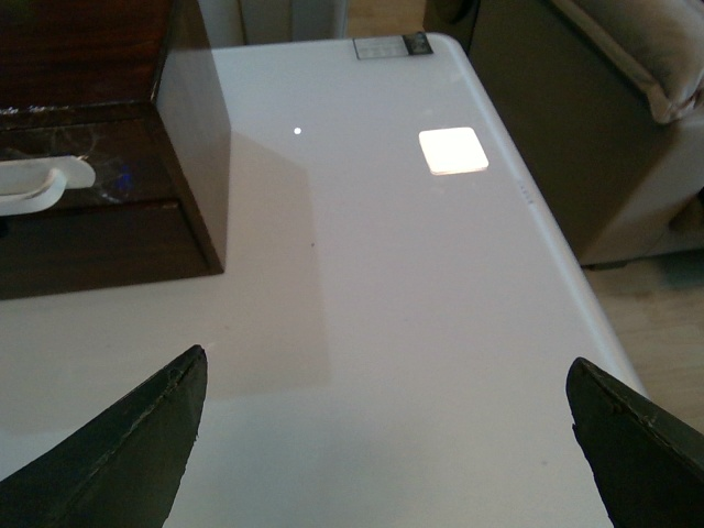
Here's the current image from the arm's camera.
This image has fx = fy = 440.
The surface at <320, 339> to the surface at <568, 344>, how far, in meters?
0.248 m
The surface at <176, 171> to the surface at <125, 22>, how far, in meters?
0.135 m
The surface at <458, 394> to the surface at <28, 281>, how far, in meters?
0.430 m
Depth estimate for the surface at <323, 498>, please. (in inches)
13.8 in
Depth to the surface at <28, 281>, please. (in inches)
16.8 in
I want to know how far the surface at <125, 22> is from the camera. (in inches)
14.0 in
